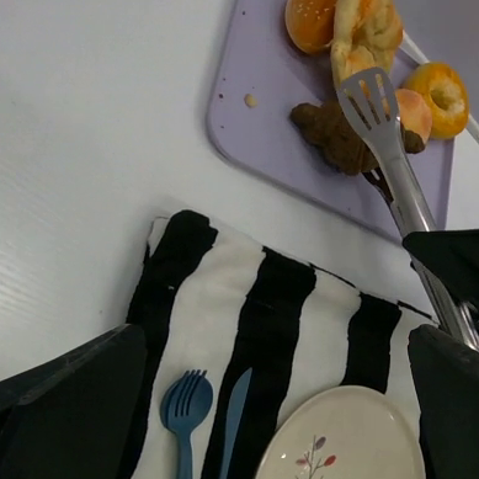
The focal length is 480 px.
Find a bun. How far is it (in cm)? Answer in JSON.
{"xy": [309, 12], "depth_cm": 42.9}
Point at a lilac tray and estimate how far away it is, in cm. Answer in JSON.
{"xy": [262, 67], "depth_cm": 43.4}
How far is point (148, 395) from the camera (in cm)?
33.2
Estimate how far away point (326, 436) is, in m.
0.425
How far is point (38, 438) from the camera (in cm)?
8.6
